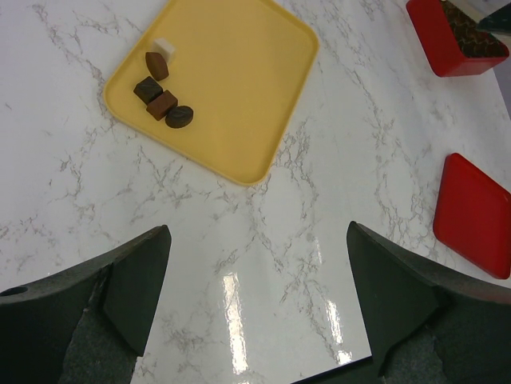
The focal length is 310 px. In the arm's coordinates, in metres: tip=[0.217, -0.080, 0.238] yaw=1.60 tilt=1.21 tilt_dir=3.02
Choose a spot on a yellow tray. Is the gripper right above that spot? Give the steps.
Yellow tray: at (245, 54)
Spot straight below the gripper: (182, 266)
Gap right in the picture ≈ 0.069 m
Gap up in the picture ≈ 0.307 m
Picture right, in the arm's axes = (cos(yaw), sin(yaw)) = (cos(1.60), sin(1.60)) = (-0.029, 1.000)
Picture up, in the arm's axes = (-sin(yaw), cos(yaw)) = (-1.000, -0.029)
Move = gap right × picture right + gap up × picture up = 0.069 × (-0.029, 1.000) + 0.307 × (-1.000, -0.029) = (-0.309, 0.060) m
Goal = tip + move = (0.217, -0.080) + (-0.309, 0.060) = (-0.092, -0.020) m
Distance to move = √((-0.309)² + 0.060²) = 0.315 m
Lined up (within 0.02 m)? 0.315 ≥ 0.02, so no
